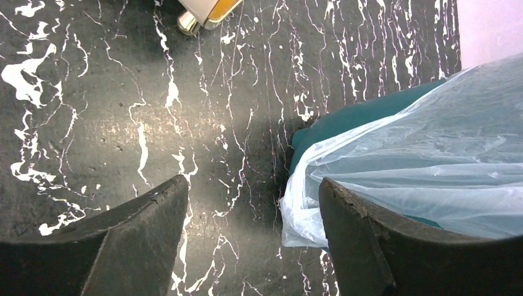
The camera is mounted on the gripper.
Prompt: The trash bag located at (429, 160) sits on which side of the fingers, left or right?
Response: right

Prompt: how far is the trash bag located at (429, 160) in front of gripper along the direction its pointing
Response: approximately 0.6 in

